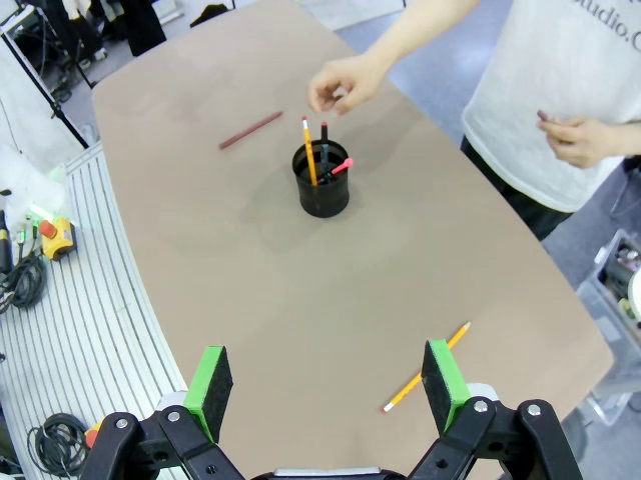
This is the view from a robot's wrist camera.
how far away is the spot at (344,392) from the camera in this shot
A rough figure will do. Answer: 482 mm
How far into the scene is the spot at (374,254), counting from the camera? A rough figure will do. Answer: 557 mm
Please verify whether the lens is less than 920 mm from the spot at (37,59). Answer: no
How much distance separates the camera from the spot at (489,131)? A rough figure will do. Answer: 667 mm
